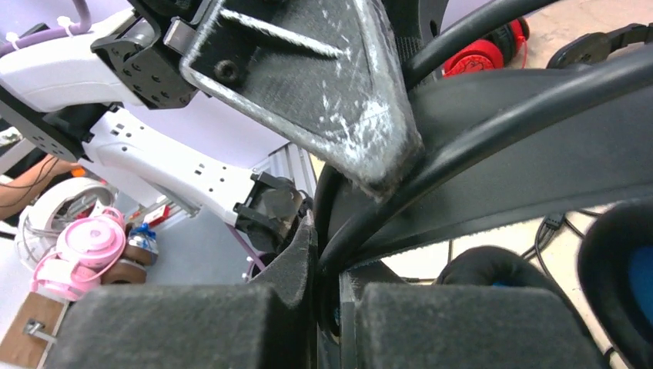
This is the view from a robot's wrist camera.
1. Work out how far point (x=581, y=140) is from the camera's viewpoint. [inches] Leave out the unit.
2.6
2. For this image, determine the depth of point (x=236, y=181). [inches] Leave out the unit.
16.5
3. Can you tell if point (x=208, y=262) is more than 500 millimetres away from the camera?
yes
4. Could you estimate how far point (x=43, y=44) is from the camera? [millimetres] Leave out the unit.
286
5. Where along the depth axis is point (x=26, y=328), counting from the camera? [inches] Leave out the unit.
81.9
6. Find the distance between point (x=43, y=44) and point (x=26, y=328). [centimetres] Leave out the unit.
264.8
